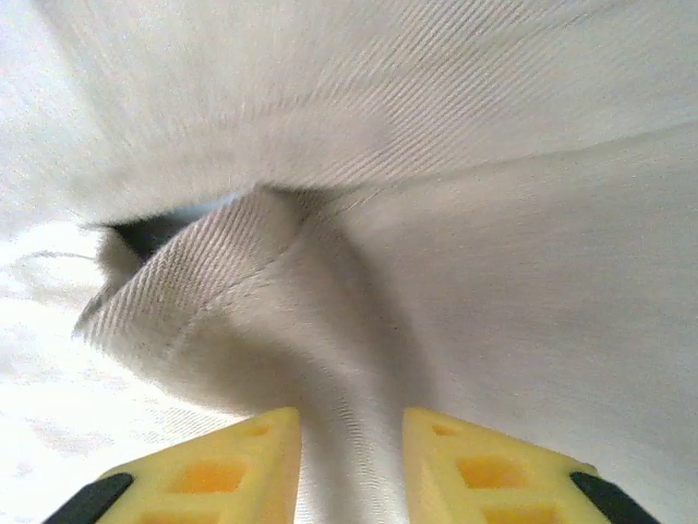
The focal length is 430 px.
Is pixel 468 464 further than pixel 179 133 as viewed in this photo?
No

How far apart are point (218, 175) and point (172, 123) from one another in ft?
0.061

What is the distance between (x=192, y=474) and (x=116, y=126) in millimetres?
102

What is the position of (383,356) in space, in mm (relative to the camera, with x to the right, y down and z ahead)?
(10, 26, 123)

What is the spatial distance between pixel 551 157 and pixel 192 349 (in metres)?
0.103

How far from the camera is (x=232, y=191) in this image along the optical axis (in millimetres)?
120

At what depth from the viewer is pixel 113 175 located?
13.2 cm

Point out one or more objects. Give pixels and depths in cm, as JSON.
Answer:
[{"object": "folded hem", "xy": [187, 296], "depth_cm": 11.6}, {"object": "trousers", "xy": [360, 329], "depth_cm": 12.0}]

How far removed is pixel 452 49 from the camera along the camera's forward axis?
89 mm

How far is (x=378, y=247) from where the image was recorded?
0.112m

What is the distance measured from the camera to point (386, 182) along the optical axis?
105 millimetres

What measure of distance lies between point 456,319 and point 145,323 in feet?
0.275

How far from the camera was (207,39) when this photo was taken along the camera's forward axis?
10.5cm

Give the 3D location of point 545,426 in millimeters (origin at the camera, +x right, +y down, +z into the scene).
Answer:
(54, 44, 118)

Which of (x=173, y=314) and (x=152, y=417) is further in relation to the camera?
(x=152, y=417)

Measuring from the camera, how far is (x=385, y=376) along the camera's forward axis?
0.124 m

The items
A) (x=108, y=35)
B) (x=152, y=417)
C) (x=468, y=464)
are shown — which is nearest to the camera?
(x=468, y=464)

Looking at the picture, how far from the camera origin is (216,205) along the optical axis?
4.87 inches
